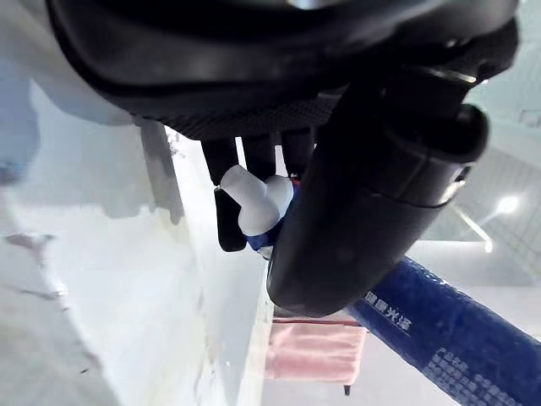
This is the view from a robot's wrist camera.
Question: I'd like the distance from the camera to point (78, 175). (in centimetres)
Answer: 7.9 centimetres

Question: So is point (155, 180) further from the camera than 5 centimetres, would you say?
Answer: yes

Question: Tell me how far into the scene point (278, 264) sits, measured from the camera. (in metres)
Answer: 0.070 metres

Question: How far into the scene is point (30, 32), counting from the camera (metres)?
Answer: 0.062 metres

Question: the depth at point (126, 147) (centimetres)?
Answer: 10.0 centimetres

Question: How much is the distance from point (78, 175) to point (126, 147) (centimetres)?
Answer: 2.6 centimetres

